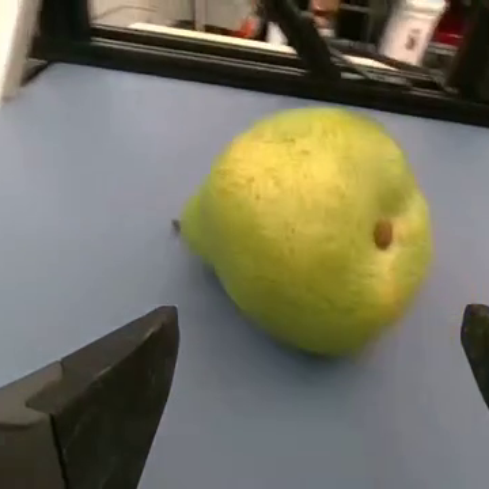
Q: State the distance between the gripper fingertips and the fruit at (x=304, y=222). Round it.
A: 3 cm
